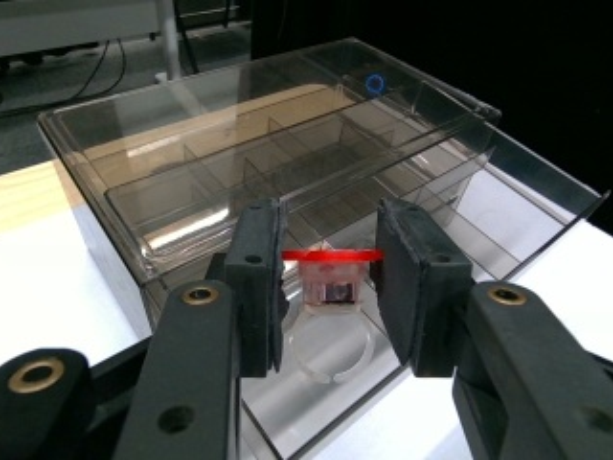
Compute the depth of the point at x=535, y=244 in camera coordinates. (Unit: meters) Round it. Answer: Roughly 0.24 meters from the viewpoint.
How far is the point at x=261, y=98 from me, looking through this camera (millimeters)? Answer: Close to 283 millimeters.
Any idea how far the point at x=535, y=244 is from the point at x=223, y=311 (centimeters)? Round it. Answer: I get 23 centimeters.
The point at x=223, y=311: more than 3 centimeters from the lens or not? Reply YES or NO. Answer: YES
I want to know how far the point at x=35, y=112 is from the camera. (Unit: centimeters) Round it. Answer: Around 155 centimeters.
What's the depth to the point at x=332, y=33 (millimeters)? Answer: It's roughly 1209 millimeters from the lens.
